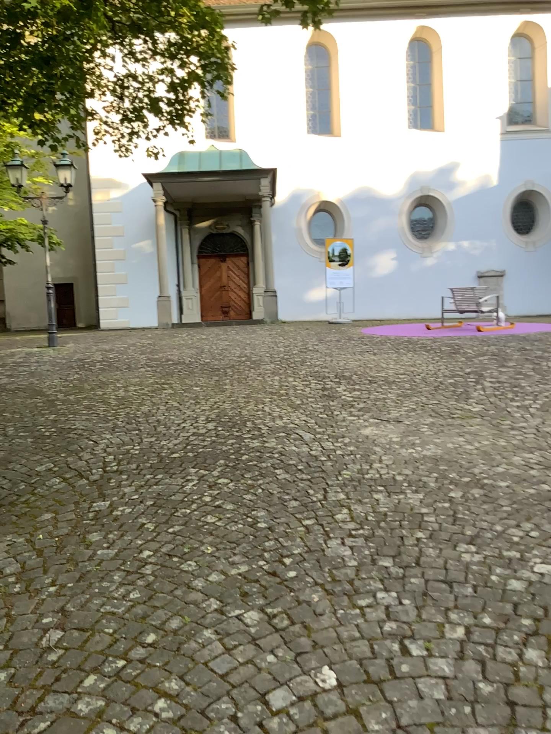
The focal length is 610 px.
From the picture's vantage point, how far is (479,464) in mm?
3848

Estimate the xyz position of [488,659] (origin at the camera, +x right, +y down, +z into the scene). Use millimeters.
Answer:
(665, 937, 1896)

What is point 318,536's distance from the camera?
290 centimetres

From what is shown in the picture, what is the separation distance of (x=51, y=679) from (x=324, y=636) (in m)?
0.89

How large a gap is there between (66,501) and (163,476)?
63cm

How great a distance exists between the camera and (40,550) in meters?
2.98

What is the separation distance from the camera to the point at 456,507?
3154mm

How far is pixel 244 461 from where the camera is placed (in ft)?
13.9

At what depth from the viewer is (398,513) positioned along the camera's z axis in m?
3.13

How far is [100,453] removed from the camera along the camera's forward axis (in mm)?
4637

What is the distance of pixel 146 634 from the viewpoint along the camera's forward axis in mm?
2146

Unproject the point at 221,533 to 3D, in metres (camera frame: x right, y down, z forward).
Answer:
(-0.26, 0.86, 3.00)

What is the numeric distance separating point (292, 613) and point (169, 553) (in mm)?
804

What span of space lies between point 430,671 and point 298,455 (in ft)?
8.17

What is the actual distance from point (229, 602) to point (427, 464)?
6.53 ft

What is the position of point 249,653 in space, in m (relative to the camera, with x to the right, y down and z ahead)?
(-0.08, 0.96, 1.99)

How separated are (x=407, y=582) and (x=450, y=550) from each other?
14.0 inches

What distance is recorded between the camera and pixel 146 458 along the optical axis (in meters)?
4.42
